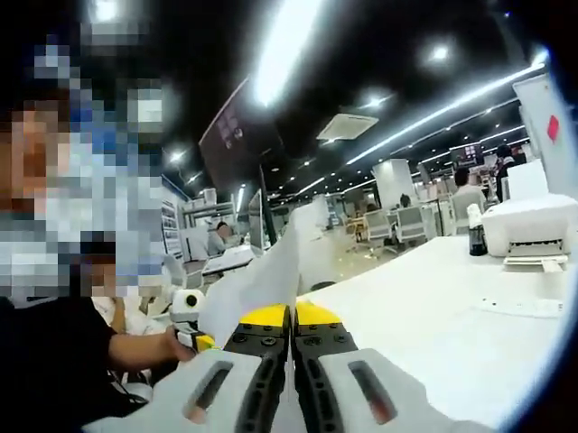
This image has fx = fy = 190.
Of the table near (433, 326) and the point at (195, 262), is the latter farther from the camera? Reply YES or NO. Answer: YES
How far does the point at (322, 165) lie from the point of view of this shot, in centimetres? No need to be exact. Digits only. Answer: 488
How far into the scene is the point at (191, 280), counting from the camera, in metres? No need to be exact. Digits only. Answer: 2.30
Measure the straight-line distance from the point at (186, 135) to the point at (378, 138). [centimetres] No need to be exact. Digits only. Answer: 411
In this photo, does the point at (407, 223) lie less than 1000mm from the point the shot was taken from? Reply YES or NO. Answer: NO
